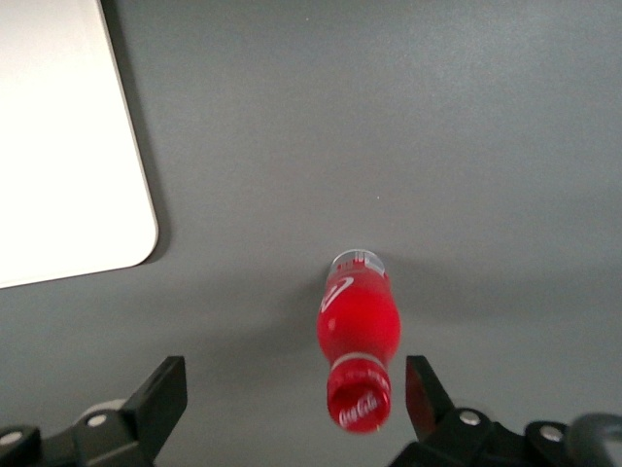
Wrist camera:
### Give me the range from the camera to the bottle @ <357, 336>. Answer in a sentence.
The estimated depth of the bottle @ <357, 336> from the camera is 187 millimeters.

### How far from the camera would you say the surface at <226, 270> is? Answer in a sentence.
The scene depth at the surface at <226, 270> is 333 millimeters.

### Q: distance between the surface at <307, 126> and the surface at <48, 137>? Answer in a sentence.
The direct distance between the surface at <307, 126> and the surface at <48, 137> works out to 228 millimeters.

